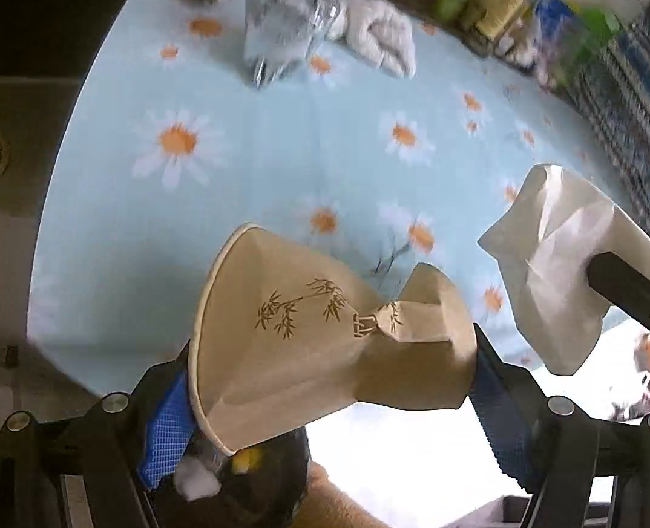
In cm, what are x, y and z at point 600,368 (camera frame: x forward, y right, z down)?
(170.8, 161.2, 66.1)

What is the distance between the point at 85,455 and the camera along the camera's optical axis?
0.058 meters

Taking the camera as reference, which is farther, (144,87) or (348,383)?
(144,87)

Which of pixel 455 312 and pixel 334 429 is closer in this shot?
pixel 455 312

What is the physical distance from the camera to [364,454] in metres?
1.064

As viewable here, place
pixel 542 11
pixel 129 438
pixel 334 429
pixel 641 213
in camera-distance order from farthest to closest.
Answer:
pixel 334 429 → pixel 641 213 → pixel 542 11 → pixel 129 438

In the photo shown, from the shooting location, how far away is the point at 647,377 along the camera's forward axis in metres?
1.854

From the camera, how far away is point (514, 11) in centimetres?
40.1

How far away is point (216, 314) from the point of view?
10.4cm

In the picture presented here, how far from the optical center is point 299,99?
0.268 meters

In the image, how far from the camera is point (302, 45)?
0.745 feet

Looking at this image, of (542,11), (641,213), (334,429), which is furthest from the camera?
(334,429)

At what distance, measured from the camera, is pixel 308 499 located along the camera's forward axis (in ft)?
1.516

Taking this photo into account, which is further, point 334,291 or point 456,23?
point 456,23

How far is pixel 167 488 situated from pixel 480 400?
1.783 feet

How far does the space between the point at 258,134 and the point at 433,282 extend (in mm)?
175

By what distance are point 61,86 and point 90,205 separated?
0.380m

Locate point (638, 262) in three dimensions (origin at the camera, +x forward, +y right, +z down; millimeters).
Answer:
(132, 149, 3)

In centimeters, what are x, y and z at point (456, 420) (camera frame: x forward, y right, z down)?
(124.0, 47.5, 58.7)

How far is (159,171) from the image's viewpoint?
7.71 inches

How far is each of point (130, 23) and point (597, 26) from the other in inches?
31.38

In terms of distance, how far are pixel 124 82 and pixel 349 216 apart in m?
0.182

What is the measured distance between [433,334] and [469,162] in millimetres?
285
